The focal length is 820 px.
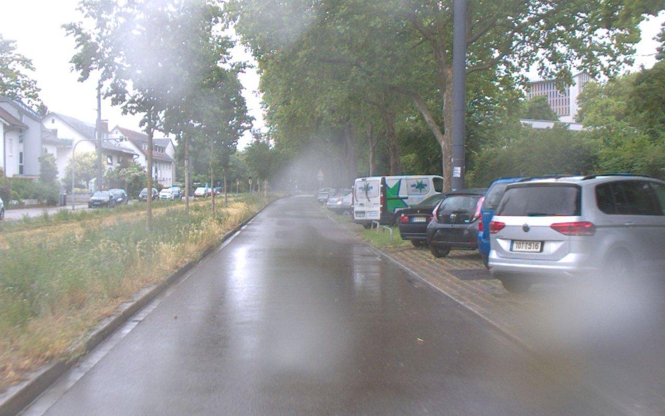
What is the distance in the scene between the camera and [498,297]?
1167 centimetres

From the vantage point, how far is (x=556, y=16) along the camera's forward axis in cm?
2695

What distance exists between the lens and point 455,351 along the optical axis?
26.4 feet

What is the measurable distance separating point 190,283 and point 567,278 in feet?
18.8

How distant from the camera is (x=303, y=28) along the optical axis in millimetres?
30366

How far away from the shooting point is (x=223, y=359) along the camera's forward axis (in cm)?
737

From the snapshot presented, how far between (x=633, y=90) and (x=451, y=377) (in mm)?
26685

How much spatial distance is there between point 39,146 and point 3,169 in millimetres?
5623

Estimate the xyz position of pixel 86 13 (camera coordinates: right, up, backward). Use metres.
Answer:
(-5.35, 4.04, -17.51)

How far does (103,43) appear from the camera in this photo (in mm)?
16921

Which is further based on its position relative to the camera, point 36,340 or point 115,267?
point 115,267

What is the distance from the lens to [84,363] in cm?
698

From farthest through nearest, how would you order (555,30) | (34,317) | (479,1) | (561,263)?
(479,1) → (555,30) → (561,263) → (34,317)

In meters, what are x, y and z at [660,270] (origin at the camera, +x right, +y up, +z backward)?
(4.55, -0.82, -11.63)

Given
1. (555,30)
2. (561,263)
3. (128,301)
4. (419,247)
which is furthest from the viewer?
(555,30)

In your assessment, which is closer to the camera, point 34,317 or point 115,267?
point 34,317

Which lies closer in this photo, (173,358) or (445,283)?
(173,358)

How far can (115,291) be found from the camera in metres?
10.4

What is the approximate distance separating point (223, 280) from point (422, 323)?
5.25m

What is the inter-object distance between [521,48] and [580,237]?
78.4ft

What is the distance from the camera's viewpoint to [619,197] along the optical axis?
11.2 metres

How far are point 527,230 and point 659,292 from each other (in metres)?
2.18

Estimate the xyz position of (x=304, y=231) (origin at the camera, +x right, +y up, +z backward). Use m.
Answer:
(-1.03, -0.82, -29.87)
